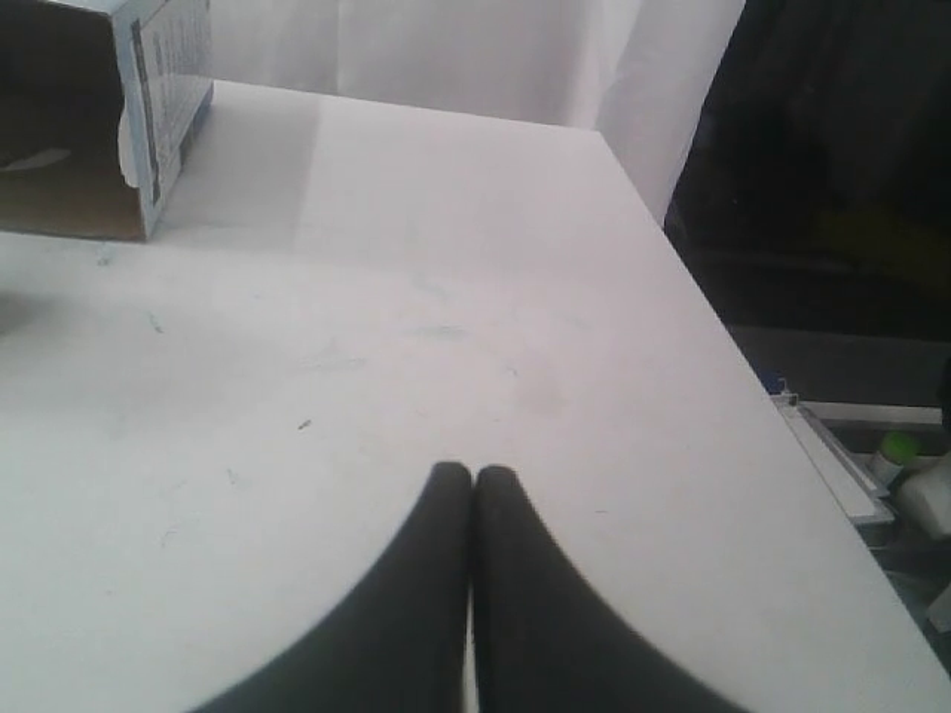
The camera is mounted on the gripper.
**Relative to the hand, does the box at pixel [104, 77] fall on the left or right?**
Horizontally, the box at pixel [104, 77] is offset from the gripper to the left.

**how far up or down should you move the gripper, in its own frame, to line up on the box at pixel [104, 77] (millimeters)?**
In gripper coordinates, the vertical correction needed to align with the box at pixel [104, 77] is 58 millimeters up.

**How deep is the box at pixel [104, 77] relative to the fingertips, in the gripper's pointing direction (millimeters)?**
Only counting the approach direction, the box at pixel [104, 77] is forward of the fingertip plane by 303 millimeters.

